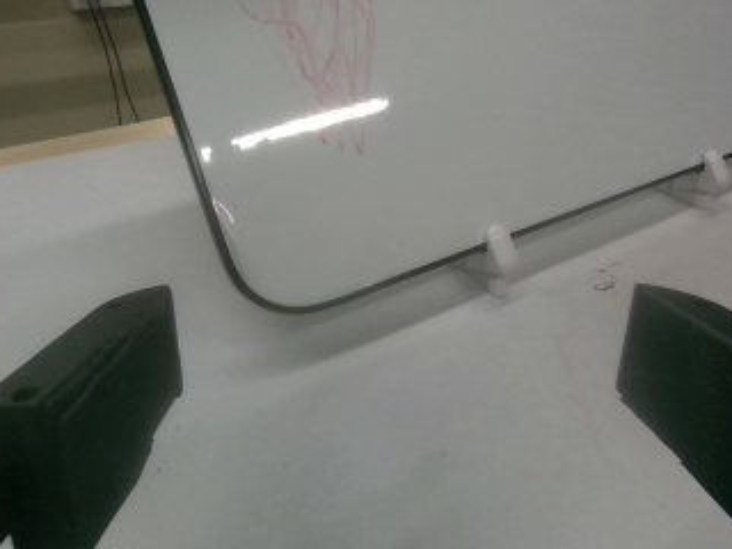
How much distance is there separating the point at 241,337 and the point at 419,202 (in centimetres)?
10.3

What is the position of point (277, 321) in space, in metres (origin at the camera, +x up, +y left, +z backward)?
(-0.022, 0.042, -0.236)

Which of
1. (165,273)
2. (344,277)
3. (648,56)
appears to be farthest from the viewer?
(648,56)

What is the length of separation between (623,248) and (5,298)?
333 mm

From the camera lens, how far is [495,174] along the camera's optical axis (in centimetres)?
24.4

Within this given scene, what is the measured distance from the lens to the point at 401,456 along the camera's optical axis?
184mm

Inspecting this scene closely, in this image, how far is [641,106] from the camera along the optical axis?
0.937 feet

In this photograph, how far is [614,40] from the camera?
11.05 inches

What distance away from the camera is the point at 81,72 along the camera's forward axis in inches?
47.90

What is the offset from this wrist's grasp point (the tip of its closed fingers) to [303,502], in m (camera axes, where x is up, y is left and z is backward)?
(-0.071, 0.028, -0.056)

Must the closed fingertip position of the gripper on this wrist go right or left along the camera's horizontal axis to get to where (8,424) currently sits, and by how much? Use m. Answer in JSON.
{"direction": "left", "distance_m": 0.048}

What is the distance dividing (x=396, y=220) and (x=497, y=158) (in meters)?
0.064

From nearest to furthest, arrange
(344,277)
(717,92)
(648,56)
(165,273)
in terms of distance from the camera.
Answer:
(344,277) < (165,273) < (648,56) < (717,92)

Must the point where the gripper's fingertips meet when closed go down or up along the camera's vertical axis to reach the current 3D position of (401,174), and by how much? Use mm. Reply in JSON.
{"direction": "up", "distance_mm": 52}

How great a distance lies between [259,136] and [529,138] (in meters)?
0.137

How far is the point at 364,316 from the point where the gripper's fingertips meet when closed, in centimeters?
12.6

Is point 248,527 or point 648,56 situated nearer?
point 248,527

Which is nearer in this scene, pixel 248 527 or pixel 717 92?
pixel 248 527

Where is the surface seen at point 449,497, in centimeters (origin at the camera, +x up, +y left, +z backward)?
(-7.7, -2.9, -17.2)

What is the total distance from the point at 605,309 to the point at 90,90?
1388 millimetres

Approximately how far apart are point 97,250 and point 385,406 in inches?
7.49

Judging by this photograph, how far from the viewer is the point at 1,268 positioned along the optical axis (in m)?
0.263

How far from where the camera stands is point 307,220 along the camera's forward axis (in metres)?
0.207

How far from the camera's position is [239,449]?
0.606ft

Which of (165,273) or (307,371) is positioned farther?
(165,273)

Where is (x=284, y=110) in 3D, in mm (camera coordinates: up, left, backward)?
(68, 34, -206)

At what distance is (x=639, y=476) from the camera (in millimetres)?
179
